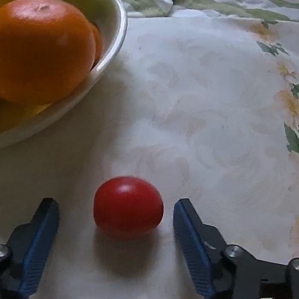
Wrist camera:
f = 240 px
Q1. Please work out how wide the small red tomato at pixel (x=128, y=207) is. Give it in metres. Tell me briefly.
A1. Roughly 0.032m.

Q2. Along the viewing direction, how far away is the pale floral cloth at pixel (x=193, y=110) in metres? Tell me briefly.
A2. About 0.151m.

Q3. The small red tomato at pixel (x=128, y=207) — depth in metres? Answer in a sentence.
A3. I'd estimate 0.102m.

